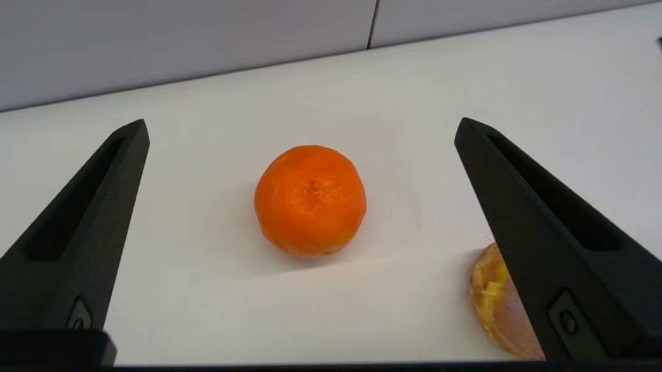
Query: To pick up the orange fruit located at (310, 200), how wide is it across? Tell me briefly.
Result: 73 millimetres wide.
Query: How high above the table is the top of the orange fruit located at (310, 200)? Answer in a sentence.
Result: Its top is 74 millimetres up.
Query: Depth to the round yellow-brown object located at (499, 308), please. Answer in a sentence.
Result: It's roughly 249 millimetres from the lens.
